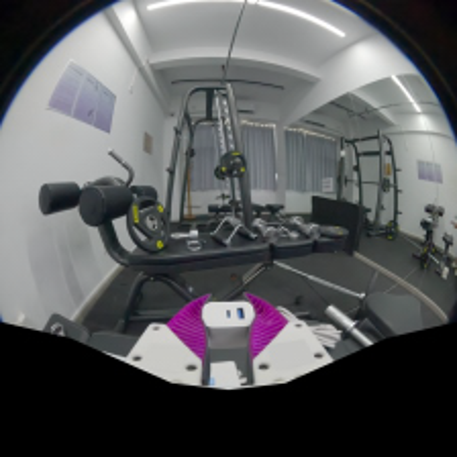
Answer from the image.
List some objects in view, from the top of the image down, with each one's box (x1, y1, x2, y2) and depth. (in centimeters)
gray curtain: [241, 124, 275, 192]; 421.2 cm
gray curtain: [190, 124, 226, 192]; 416.6 cm
gray curtain: [286, 131, 337, 192]; 443.7 cm
black weight plate: [126, 198, 169, 253]; 72.9 cm
black weight bench: [265, 204, 284, 220]; 282.4 cm
black weight bench: [208, 204, 233, 216]; 261.0 cm
chrome dumbbell: [253, 218, 280, 243]; 82.2 cm
black weight plate: [320, 226, 349, 239]; 87.2 cm
chrome dumbbell: [277, 226, 300, 241]; 88.3 cm
silver metal handle: [324, 306, 373, 347]; 42.7 cm

